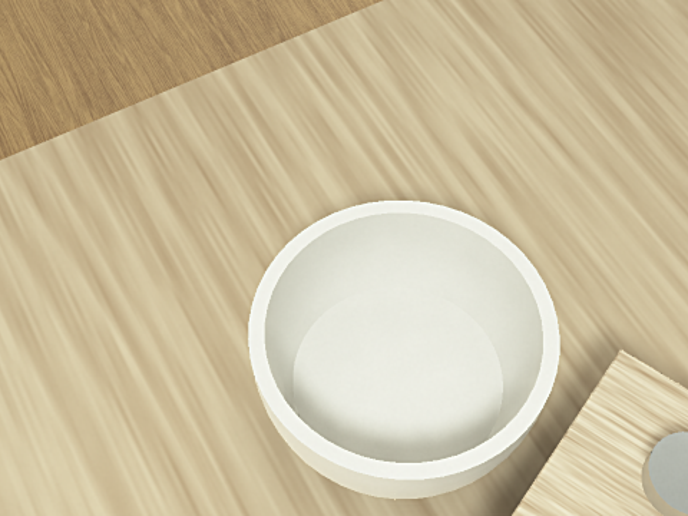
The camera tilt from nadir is 31 degrees.
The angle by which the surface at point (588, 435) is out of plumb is 90 degrees.
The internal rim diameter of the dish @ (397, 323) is 3 inches.
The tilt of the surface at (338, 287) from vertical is 22 degrees.
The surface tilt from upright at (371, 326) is 90 degrees.
